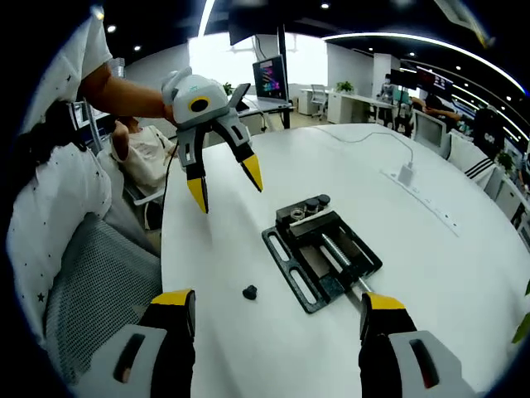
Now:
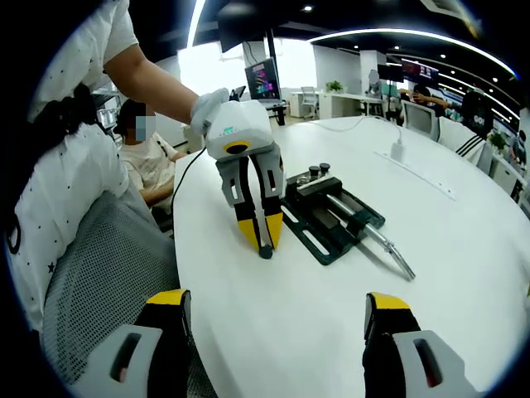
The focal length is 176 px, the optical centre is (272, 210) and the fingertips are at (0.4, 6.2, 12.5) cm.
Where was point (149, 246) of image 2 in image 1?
[135, 268]
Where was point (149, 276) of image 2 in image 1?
[136, 298]
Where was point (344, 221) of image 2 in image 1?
[336, 266]
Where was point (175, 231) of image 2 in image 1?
[162, 248]
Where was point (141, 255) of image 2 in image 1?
[128, 277]
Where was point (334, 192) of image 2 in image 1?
[331, 230]
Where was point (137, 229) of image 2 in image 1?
[122, 251]
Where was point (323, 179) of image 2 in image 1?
[320, 214]
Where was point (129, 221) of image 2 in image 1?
[114, 244]
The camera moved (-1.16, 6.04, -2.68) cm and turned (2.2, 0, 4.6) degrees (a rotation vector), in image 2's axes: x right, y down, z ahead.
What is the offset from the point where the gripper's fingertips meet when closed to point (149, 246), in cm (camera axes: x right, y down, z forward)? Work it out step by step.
Match in image 1: (135, 268)
Lens distortion: too large to triangulate
Estimated depth ≈ 23.2 cm
Right of the camera ≈ -20.1 cm
Down from the camera ≈ 5.9 cm
Offset = (right, down, depth) − fingertips = (-20.1, 5.9, 23.2) − (0.4, 6.2, 12.5) = (-20.5, -0.3, 10.7) cm
Would closing now pinch that exact spot? no
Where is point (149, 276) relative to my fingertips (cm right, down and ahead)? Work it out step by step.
Match in image 1: (136, 298)
Lens distortion: too large to triangulate
Estimated depth ≈ 19.9 cm
Right of the camera ≈ -18.1 cm
Down from the camera ≈ 9.7 cm
Offset = (right, down, depth) − fingertips = (-18.1, 9.7, 19.9) − (0.4, 6.2, 12.5) = (-18.5, 3.5, 7.4) cm
Would closing now pinch that exact spot? no
